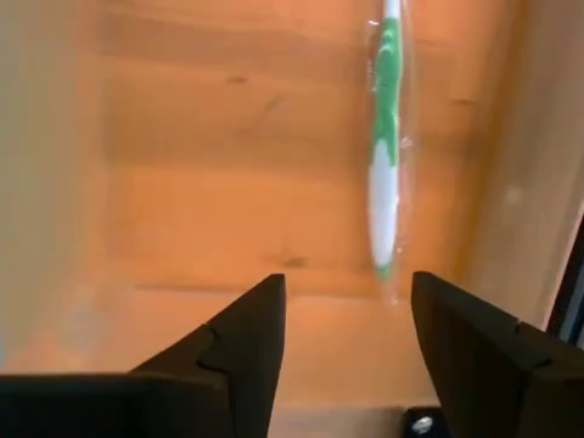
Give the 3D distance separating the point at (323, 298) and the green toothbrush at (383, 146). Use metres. 0.08 metres.
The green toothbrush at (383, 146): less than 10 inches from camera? Yes.
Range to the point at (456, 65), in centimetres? 17 centimetres.
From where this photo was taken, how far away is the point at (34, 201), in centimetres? 17 centimetres.
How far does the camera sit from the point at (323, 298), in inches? 8 inches.
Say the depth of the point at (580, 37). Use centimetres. 17 centimetres.
